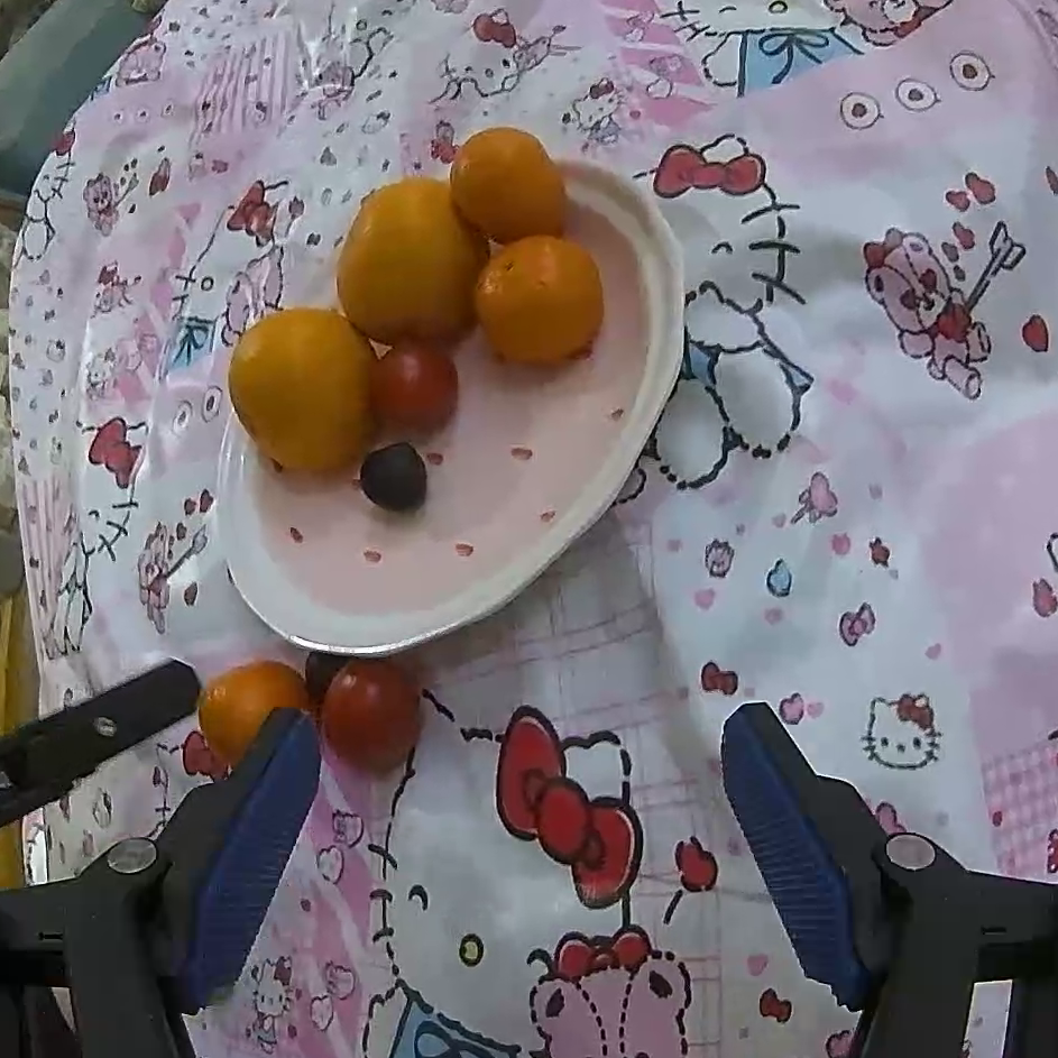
For the cherry tomato seen at (x=413, y=376), the width is thirty-one millimetres.
Measured in 3D, the distance from the plate seen at (x=537, y=452) to the cherry tomato seen at (x=413, y=376) is fifty-three millimetres.
The cherry tomato seen at (x=413, y=376) is at a depth of two hundred thirty-five millimetres.
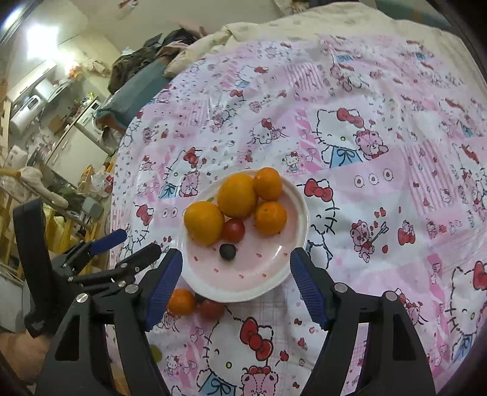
Measured in 3D, the distance from the cherry tomato seen at (x=234, y=228) to the plate seen at (x=259, y=267) is sixty-two millimetres.
The cherry tomato seen at (x=234, y=228) is at a depth of two hundred fifty-five millimetres.
